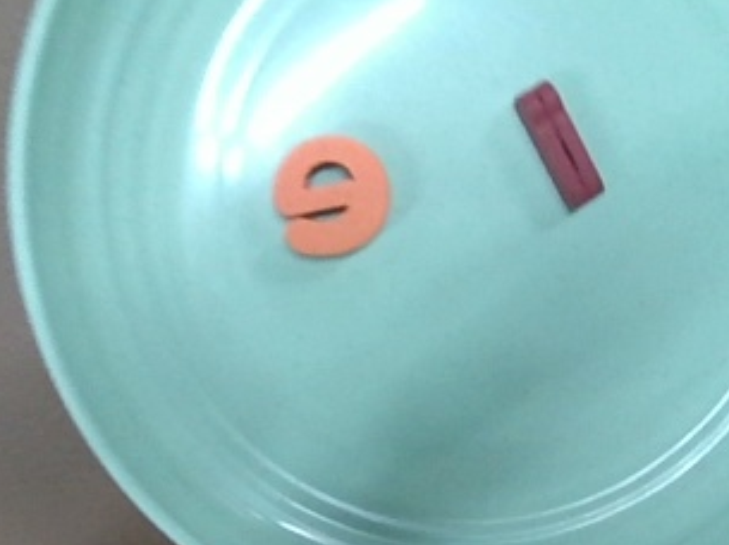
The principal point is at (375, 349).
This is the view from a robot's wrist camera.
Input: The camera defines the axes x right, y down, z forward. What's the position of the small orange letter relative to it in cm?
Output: (-0.9, -2.9, 20.6)
